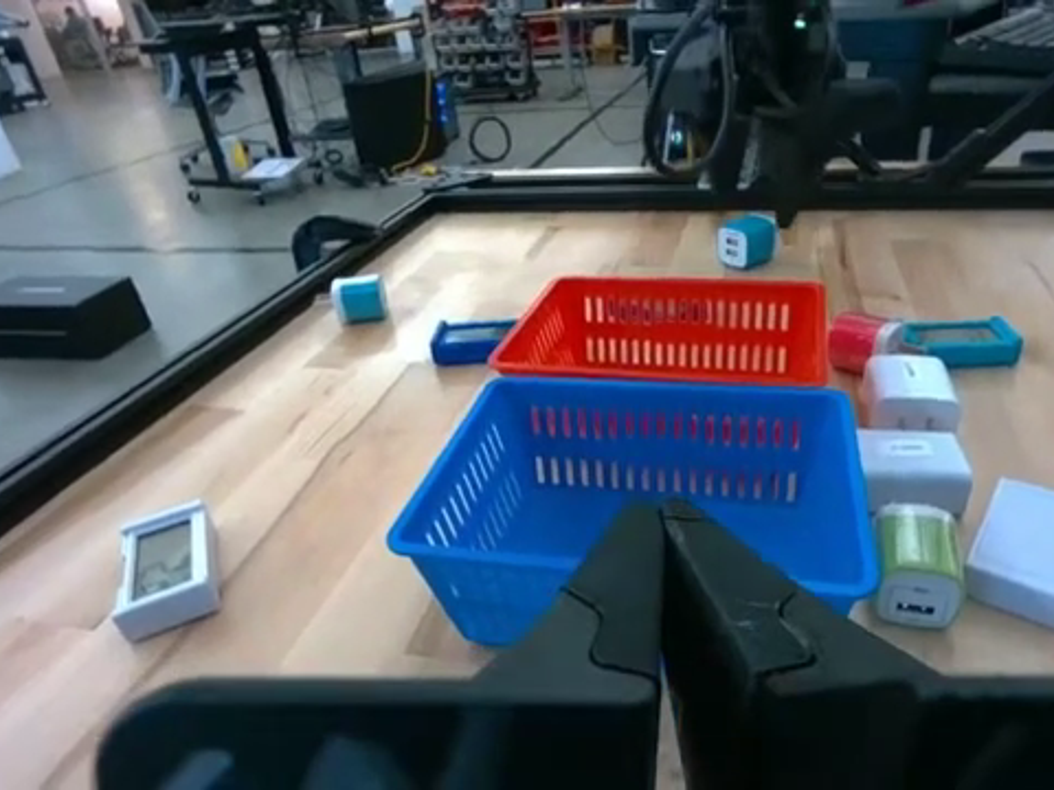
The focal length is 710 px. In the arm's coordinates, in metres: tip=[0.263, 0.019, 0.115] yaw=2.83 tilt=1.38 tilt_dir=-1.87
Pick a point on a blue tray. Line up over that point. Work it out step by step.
Blue tray: at (543, 510)
Spot straight below the gripper: below the picture
Gap right in the picture ~ -0.043 m
Gap up in the picture ~ 0.167 m
Picture right, in the arm's axes = (cos(yaw), sin(yaw)) = (cos(2.83), sin(2.83)) = (-0.952, 0.307)
Picture up, in the arm's axes = (-sin(yaw), cos(yaw)) = (-0.307, -0.952)
Move = gap right * picture right + gap up * picture up = -0.043 * (-0.952, 0.307) + 0.167 * (-0.307, -0.952) = (-0.010, -0.172) m
New position = tip + move = (0.263, 0.019) + (-0.010, -0.172) = (0.253, -0.153) m
Length of the move = sqrt((-0.010)**2 + (-0.172)**2) = 0.172 m
Lined up to begin with (within 0.02 m)? 0.172 >= 0.02, so no
